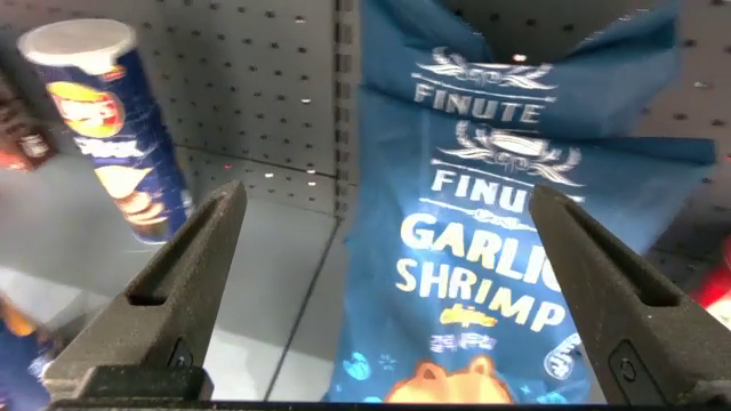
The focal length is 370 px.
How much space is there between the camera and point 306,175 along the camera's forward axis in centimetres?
41.1

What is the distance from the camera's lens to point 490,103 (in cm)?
23.0

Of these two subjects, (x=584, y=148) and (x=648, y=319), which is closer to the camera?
(x=648, y=319)

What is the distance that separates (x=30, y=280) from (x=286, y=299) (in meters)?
0.262

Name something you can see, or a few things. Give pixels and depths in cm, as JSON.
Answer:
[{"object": "blue bag", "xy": [491, 263], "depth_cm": 21.7}]

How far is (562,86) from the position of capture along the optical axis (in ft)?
0.769

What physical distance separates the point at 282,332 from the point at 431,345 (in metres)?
0.163

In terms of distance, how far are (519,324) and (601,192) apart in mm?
93

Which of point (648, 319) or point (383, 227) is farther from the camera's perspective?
point (383, 227)

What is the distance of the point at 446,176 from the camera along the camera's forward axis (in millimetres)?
214

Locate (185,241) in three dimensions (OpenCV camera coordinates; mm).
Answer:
(-43, 9, 90)

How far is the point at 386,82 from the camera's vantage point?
0.787 ft

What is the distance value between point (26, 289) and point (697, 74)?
0.610m

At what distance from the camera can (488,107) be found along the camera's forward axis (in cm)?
23.1

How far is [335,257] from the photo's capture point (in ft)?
1.315

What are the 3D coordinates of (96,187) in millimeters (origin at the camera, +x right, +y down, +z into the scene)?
(-339, -23, 473)

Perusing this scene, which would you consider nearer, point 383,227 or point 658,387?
point 658,387

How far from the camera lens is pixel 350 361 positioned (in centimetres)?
26.2
